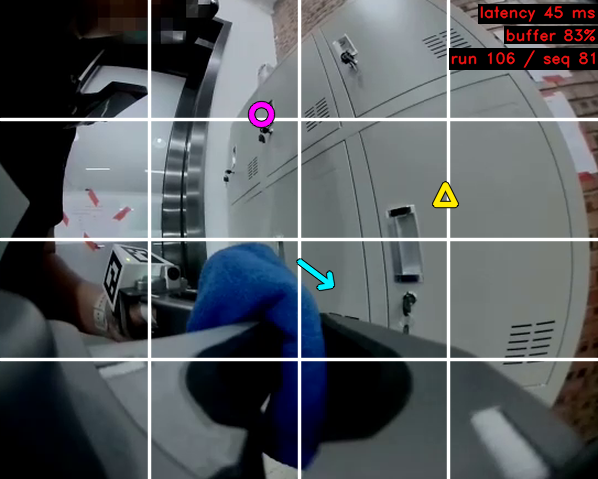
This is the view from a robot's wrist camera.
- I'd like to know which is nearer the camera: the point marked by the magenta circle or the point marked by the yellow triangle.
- Looking at the point marked by the magenta circle and the point marked by the yellow triangle, the camera sits closer to the point marked by the yellow triangle.
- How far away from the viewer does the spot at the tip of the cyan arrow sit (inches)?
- The spot at the tip of the cyan arrow lies at roughly 12.2 inches from the camera.
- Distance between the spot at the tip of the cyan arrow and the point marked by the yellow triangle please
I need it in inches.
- In the real scene, the spot at the tip of the cyan arrow and the point marked by the yellow triangle are separated by 9.4 inches, point to point.
